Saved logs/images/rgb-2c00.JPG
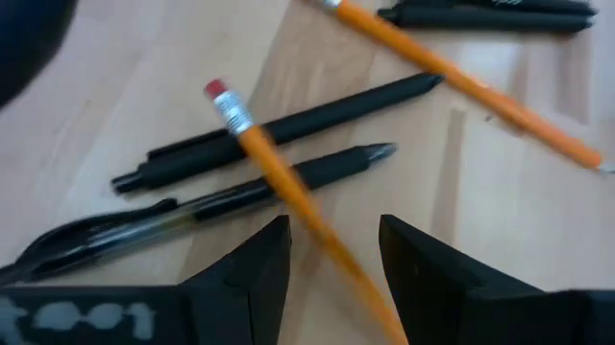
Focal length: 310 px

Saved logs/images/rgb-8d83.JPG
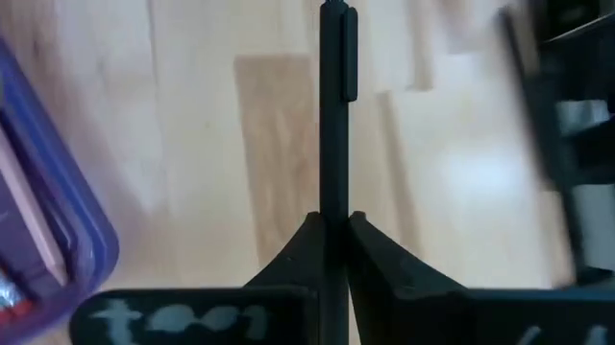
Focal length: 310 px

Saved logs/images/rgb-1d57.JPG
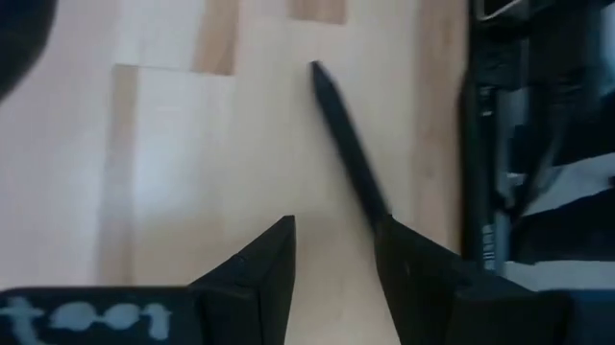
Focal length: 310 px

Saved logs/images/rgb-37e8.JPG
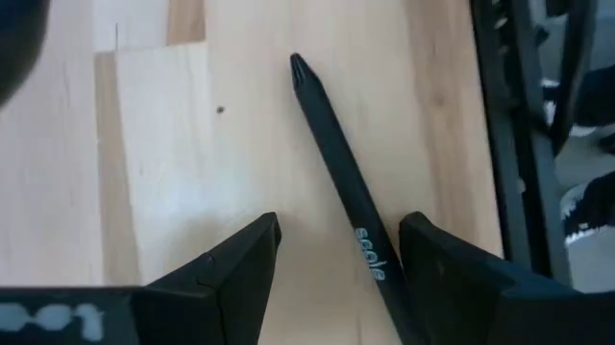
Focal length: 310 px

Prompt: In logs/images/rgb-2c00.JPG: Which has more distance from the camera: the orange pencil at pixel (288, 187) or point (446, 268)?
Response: orange pencil at pixel (288, 187)

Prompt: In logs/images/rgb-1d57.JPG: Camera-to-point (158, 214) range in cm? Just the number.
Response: 11.4

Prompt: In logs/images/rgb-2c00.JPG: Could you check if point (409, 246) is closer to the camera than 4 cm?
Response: No.

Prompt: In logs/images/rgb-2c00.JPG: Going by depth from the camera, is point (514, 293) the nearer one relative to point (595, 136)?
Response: Yes.

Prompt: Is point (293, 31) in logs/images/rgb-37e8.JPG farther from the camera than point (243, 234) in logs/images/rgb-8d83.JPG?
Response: No.

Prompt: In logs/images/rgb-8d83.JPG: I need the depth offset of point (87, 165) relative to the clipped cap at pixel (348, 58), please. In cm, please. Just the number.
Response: 6.7

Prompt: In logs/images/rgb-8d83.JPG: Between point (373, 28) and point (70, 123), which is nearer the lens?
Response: point (70, 123)

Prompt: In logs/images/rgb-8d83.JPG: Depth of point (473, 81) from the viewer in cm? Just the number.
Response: 23.0

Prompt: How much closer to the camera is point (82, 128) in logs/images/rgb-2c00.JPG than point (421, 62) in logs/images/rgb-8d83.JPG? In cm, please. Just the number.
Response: 11.1

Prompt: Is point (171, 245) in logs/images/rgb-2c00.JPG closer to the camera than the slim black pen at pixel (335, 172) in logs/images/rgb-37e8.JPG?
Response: No.

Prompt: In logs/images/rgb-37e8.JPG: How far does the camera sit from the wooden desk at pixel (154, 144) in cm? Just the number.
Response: 8.8

